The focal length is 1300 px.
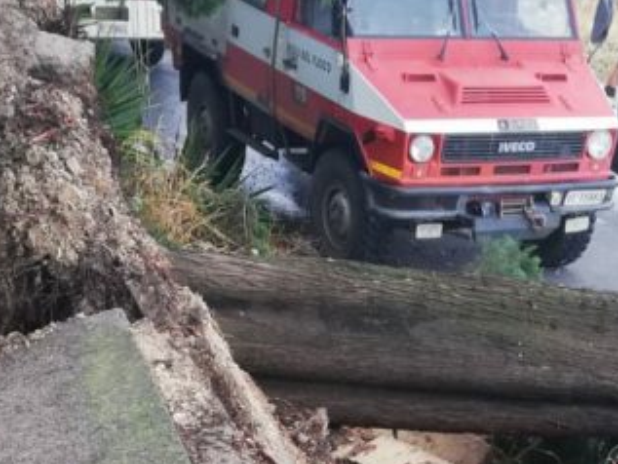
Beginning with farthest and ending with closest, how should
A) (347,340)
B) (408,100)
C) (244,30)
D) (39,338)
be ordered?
1. (244,30)
2. (408,100)
3. (347,340)
4. (39,338)

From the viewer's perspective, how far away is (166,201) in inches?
279

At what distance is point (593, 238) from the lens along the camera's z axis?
9.52 meters

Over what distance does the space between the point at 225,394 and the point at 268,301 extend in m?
1.58

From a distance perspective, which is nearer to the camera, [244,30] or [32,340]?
[32,340]

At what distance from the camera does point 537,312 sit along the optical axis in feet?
15.8

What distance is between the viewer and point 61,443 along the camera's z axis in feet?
7.79

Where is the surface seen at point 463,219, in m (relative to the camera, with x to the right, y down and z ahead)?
(0.96, -0.08, 8.05)

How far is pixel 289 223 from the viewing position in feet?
29.3

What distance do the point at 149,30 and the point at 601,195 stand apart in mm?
3845

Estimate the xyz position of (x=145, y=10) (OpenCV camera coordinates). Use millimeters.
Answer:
(-1233, -1680, 9963)

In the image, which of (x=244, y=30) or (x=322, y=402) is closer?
(x=322, y=402)

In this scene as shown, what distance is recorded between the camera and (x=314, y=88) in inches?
335

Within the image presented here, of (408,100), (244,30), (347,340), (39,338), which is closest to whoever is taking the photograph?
(39,338)

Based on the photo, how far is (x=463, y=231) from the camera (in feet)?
26.6

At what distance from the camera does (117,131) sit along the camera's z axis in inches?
283

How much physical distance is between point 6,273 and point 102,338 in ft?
1.07

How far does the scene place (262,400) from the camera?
11.4 ft

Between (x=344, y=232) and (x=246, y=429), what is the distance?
5471 millimetres

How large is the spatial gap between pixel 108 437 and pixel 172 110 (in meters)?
9.30

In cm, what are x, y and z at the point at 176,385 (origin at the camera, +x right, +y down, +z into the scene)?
(-27, 31, 274)

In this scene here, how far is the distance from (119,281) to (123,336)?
0.34 m

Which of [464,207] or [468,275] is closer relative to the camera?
[468,275]
